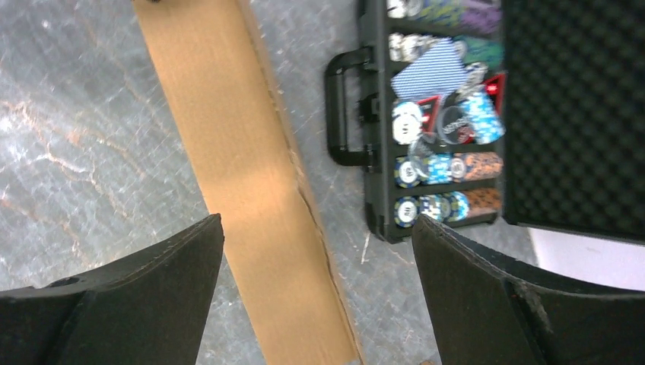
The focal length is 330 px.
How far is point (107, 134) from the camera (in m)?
0.33
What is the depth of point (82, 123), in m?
0.32
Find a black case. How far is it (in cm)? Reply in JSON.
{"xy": [574, 41], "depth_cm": 38.2}
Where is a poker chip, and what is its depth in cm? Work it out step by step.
Position in the image: (406, 205)
Endpoints: (406, 197), (406, 226)
Span in the image = 226 - 197 = 29 px
Physical span ≈ 3.8 cm
Depth = focal length × physical span / span in the image = 330 × 3.8 / 29 = 43.2 cm
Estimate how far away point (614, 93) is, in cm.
35.3
